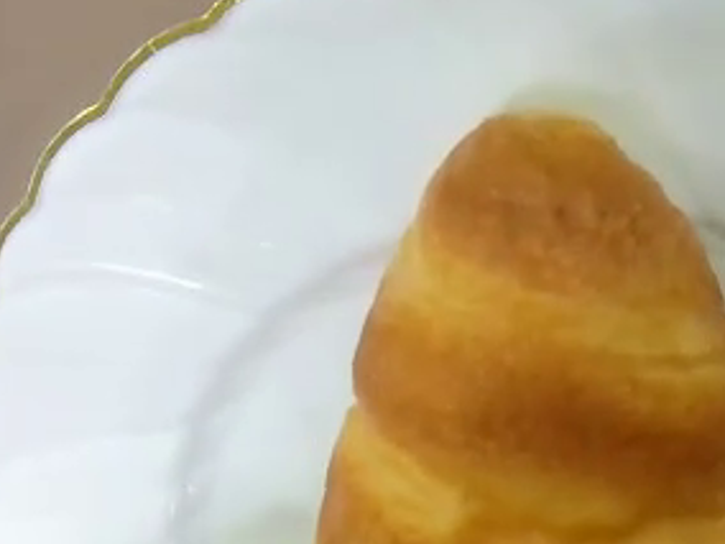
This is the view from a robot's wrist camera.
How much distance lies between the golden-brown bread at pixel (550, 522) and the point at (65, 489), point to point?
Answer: ~9.2 centimetres
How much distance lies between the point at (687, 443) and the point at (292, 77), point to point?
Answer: ~6.4 centimetres
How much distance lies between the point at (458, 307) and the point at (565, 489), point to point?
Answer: ~2.2 centimetres
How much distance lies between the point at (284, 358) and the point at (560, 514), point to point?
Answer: ~5.2 centimetres
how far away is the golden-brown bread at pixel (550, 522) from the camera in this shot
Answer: ~9.1 centimetres
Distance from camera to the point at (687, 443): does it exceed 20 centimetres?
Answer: nope
